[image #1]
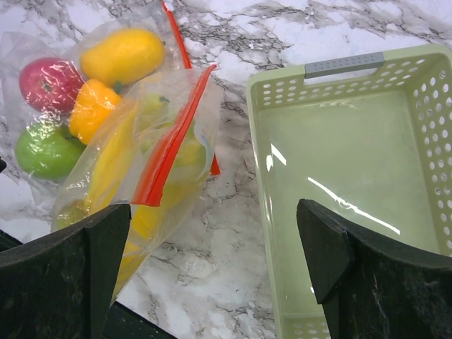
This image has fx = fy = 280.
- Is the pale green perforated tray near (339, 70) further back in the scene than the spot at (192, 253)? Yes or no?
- no
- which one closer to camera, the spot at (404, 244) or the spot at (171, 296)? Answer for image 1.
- the spot at (404, 244)
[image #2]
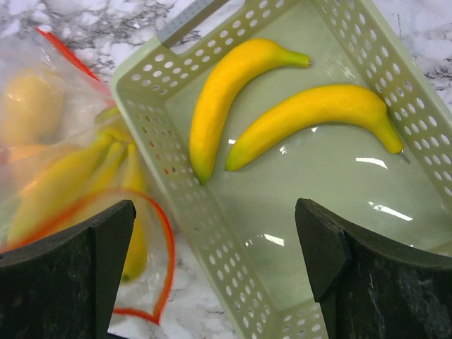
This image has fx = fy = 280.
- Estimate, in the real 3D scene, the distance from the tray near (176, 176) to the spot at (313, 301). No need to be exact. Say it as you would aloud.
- nineteen centimetres
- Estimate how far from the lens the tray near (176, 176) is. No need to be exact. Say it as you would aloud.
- twenty-six centimetres
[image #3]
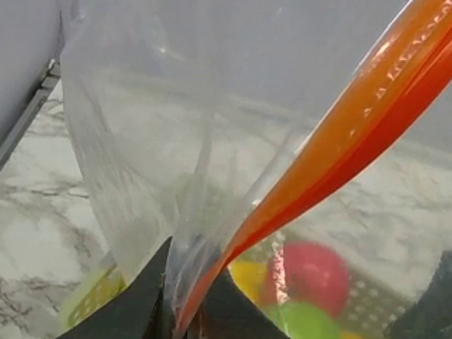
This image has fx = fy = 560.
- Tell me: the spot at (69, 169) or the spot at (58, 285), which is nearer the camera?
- the spot at (58, 285)
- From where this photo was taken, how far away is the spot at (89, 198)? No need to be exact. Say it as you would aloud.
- sixty-five centimetres
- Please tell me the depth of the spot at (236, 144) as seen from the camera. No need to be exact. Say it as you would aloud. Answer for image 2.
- twenty-seven centimetres
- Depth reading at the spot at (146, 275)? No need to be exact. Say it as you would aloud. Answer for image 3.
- eleven centimetres
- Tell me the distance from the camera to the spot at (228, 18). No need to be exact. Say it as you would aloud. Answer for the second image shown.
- twenty-six centimetres
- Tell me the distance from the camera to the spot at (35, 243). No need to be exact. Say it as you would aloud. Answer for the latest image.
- sixty centimetres
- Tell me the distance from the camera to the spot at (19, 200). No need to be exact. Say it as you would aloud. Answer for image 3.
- sixty-four centimetres
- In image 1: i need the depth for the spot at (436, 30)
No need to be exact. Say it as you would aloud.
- thirty-six centimetres
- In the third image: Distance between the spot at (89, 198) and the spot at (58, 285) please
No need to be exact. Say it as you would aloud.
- twelve centimetres
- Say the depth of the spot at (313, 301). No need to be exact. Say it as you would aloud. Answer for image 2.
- twenty-eight centimetres
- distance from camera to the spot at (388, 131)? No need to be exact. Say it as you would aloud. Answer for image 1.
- thirty-five centimetres
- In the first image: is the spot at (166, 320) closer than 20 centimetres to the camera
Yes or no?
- no
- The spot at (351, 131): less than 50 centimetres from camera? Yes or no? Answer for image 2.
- yes
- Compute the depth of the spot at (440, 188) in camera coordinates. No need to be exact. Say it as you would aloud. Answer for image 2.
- twenty-four centimetres
